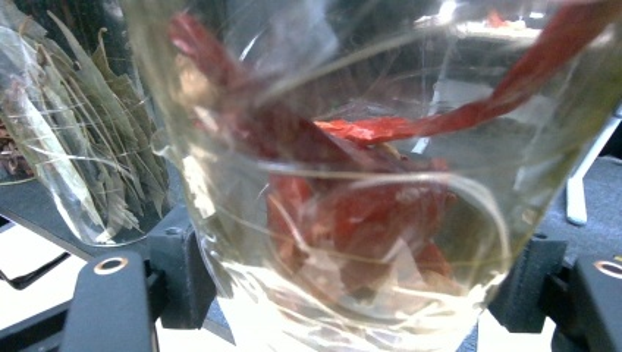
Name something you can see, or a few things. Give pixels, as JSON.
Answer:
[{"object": "chilli jar", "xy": [352, 182]}]

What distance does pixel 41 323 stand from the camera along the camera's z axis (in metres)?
0.058

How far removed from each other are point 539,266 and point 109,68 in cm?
18.6

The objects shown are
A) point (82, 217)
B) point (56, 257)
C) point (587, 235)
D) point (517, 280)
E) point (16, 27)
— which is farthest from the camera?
point (587, 235)

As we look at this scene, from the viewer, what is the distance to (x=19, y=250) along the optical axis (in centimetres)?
44.7

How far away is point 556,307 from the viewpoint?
6.7cm

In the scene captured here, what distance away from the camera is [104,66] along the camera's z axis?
153 millimetres

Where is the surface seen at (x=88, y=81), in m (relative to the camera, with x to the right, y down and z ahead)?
(-0.103, -0.044, 0.146)

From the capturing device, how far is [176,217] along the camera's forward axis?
77 mm

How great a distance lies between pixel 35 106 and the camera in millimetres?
144

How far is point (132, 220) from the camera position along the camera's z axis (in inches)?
7.30

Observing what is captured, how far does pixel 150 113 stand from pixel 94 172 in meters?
0.042

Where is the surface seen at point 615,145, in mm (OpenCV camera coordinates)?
(1756, -171, 1825)

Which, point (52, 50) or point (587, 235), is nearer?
point (52, 50)

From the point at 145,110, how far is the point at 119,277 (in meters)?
0.136

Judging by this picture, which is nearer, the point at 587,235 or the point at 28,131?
the point at 28,131

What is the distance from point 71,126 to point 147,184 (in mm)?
49

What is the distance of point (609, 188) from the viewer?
63.63 inches
